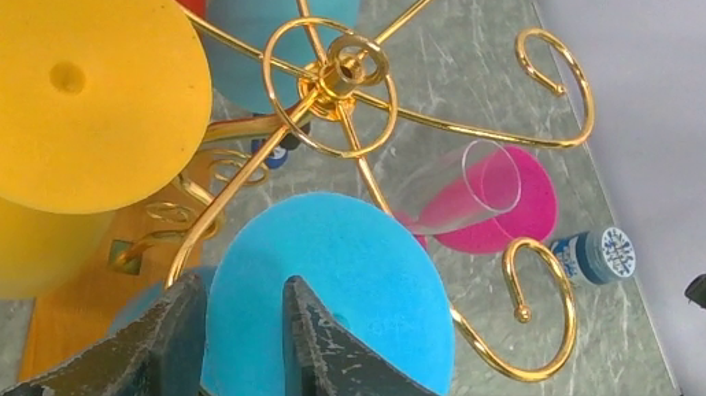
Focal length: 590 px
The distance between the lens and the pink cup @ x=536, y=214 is 496 mm.
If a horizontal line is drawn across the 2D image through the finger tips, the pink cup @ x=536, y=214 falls above it.
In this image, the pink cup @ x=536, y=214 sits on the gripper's right.
